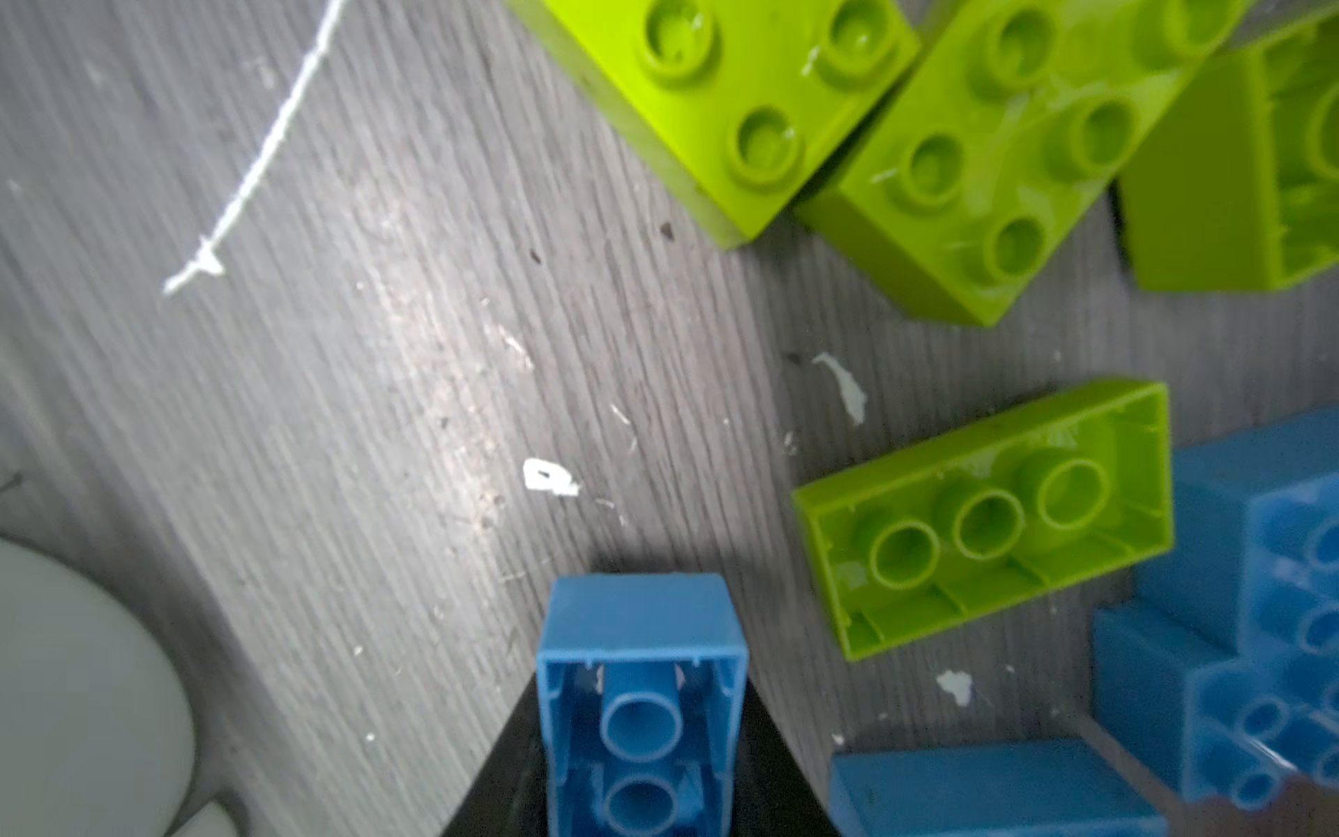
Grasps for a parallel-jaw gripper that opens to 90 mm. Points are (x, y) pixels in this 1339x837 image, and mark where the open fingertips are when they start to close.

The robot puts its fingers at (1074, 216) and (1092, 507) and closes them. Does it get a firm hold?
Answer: No

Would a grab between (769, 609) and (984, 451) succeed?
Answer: No

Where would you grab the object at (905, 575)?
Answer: [[807, 398], [969, 635]]

